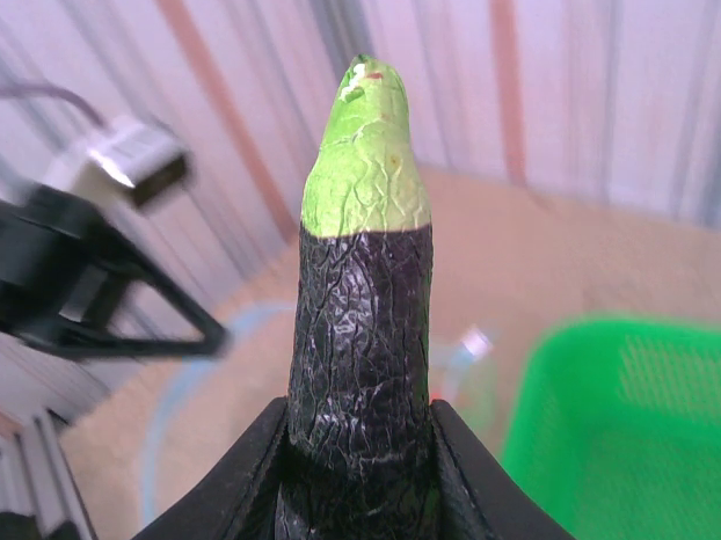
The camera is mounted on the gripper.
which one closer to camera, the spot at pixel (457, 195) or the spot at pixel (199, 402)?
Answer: spot at pixel (199, 402)
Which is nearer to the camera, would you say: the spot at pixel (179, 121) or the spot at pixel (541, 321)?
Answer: spot at pixel (541, 321)
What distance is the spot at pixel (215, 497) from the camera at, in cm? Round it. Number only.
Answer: 6
